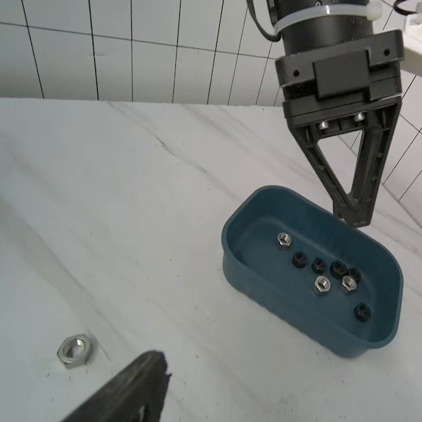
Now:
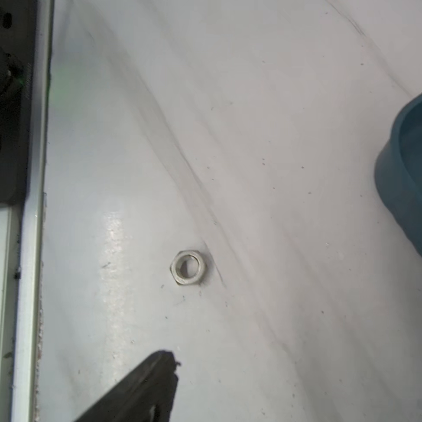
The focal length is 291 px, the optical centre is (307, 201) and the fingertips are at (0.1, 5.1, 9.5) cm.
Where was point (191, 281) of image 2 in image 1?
[78, 360]
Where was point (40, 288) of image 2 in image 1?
out of view
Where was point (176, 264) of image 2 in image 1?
[63, 348]
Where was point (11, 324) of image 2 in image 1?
out of view
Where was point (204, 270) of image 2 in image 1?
[90, 349]
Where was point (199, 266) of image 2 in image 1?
[84, 347]
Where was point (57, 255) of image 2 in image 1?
out of view
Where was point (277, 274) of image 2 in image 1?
[156, 338]
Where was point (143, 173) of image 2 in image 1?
[26, 288]
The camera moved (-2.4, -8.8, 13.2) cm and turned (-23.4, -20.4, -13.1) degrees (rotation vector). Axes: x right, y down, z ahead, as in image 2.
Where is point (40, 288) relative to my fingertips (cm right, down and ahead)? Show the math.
In image 1: out of view, so can't triangulate
Depth by eye ≈ 20.8 cm
Right of the camera ≈ -19.1 cm
Down from the camera ≈ 5.8 cm
From the fingertips = (right, down, depth) − fingertips = (-19.1, 5.8, 20.8) − (0.1, 5.1, 9.5) = (-19.2, 0.7, 11.3) cm
If I closed now, would that point be between the fingertips? no
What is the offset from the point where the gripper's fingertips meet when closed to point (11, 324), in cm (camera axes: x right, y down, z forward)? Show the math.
In image 1: out of view, so can't triangulate
Depth by eye ≈ 20.0 cm
Right of the camera ≈ -20.4 cm
Down from the camera ≈ 7.9 cm
From the fingertips = (right, down, depth) − fingertips = (-20.4, 7.9, 20.0) − (0.1, 5.1, 9.5) = (-20.5, 2.8, 10.5) cm
If I closed now, would that point be between the fingertips? no
